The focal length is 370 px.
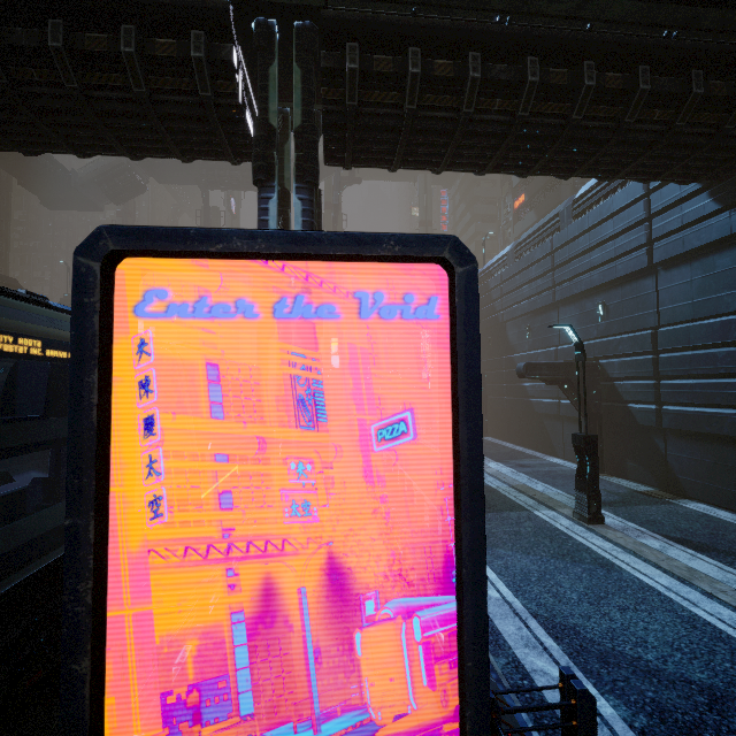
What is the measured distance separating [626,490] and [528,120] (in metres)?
12.8

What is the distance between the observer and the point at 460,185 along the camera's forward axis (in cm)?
6806

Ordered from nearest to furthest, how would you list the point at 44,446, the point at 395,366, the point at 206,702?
1. the point at 206,702
2. the point at 44,446
3. the point at 395,366

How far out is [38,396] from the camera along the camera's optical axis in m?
4.38

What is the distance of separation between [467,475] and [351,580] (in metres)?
6.49

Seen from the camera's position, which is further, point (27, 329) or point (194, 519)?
point (27, 329)

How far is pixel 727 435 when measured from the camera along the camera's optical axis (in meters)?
11.1

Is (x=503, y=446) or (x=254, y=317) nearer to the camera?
(x=254, y=317)

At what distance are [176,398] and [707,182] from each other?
16576 mm

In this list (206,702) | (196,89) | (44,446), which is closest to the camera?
(206,702)

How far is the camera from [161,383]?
25.0ft

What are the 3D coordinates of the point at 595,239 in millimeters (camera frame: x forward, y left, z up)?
(16609, -10251, 5787)

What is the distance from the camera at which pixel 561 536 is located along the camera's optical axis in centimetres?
955

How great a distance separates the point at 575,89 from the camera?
8.48 m

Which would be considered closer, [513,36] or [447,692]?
[447,692]

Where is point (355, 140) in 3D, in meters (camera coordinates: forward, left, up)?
(9.36, 0.31, 5.78)

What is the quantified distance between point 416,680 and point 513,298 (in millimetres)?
22849

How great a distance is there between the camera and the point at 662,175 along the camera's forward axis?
10852 mm

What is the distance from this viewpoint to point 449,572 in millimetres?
2635

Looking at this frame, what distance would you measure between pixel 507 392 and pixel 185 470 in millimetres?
21878

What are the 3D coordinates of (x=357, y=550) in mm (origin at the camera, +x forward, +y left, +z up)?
(8891, 264, -4404)

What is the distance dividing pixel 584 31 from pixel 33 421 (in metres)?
12.5

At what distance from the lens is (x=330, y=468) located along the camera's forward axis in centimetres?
1788
